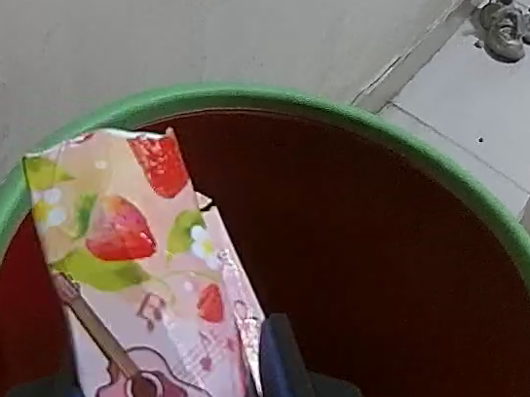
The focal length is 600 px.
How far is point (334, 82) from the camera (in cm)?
75.6
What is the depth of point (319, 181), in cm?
30.6
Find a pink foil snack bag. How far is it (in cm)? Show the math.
Pixel: (132, 254)
Edge pixels: (72, 345), (232, 314)
Size in the image = sqrt((232 - 72)^2 + (345 - 314)^2) = 163 px
Physical size ≈ 2.9 cm
Distance from the camera = focal length * physical size / size in the image = 600 * 2.9 / 163 = 10.7 cm
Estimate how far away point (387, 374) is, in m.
0.323
